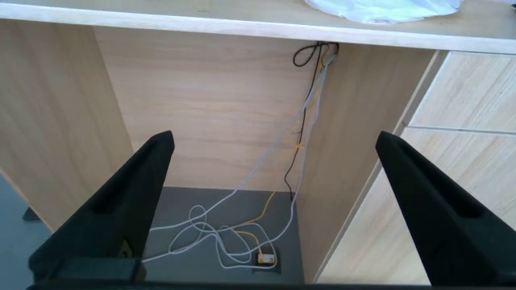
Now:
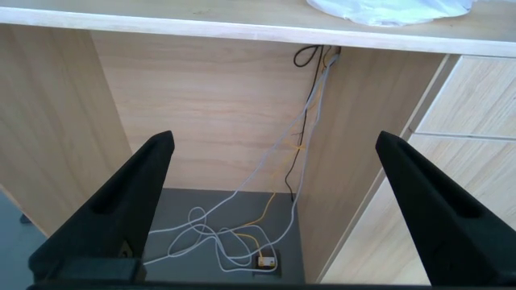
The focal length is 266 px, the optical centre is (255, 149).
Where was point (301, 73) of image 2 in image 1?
[300, 73]
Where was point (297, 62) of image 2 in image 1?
[297, 62]
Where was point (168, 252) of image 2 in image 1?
[169, 249]
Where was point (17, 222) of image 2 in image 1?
[19, 220]
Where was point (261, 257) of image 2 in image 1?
[261, 254]
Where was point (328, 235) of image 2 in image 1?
[326, 231]
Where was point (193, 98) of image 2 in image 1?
[194, 97]
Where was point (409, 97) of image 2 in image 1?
[403, 92]
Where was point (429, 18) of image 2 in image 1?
[419, 16]
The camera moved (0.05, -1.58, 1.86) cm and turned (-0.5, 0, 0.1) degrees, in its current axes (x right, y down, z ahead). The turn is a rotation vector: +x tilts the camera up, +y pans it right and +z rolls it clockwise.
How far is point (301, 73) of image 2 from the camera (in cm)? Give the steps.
Same point in image 1: (300, 73)
Lens distortion: small
With the camera's turn undone = (300, 73) rotated by (0.5, 0, -0.1) degrees = (300, 70)
Shift in y = 70 − 73 = -3 px, too small to triangulate
Depth ≈ 87.1 cm
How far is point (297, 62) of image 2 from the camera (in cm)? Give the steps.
Same point in image 1: (297, 62)
Lens distortion: small
With the camera's turn undone = (297, 62) rotated by (0.5, 0, -0.1) degrees = (297, 59)
Shift in y = 59 − 62 = -3 px, too small to triangulate
Depth ≈ 84.7 cm
